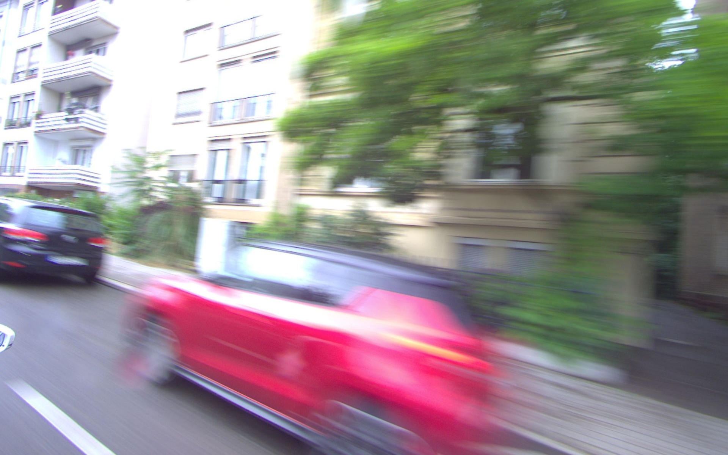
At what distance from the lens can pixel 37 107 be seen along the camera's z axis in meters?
21.0

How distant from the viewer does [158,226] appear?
441 inches

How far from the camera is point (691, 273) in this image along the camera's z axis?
1829 cm

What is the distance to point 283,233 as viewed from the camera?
397 inches

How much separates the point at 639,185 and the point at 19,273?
10.1m

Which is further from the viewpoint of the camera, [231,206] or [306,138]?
[231,206]

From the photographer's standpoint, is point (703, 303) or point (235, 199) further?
point (703, 303)

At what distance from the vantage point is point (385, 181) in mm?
7703

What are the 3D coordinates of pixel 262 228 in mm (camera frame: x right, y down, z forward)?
(-2992, -268, 10810)

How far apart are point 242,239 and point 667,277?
75.4 ft

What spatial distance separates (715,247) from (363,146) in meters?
17.0

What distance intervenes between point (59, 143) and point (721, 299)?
32.2 m

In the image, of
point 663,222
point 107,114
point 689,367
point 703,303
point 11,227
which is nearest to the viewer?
point 11,227

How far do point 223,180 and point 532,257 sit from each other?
10398 mm

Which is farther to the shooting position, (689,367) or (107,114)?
(107,114)

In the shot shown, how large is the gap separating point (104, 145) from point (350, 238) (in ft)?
58.3

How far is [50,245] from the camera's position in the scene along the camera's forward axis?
21.9 ft

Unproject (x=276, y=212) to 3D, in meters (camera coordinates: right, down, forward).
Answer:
(-2.97, -0.81, 12.44)

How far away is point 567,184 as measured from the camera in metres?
7.97

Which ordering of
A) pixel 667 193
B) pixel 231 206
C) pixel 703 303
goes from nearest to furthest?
pixel 667 193 < pixel 231 206 < pixel 703 303

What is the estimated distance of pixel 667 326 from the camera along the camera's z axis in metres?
11.0

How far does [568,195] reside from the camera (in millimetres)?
7968

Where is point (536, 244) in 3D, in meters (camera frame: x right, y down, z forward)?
(3.76, 0.15, 8.22)
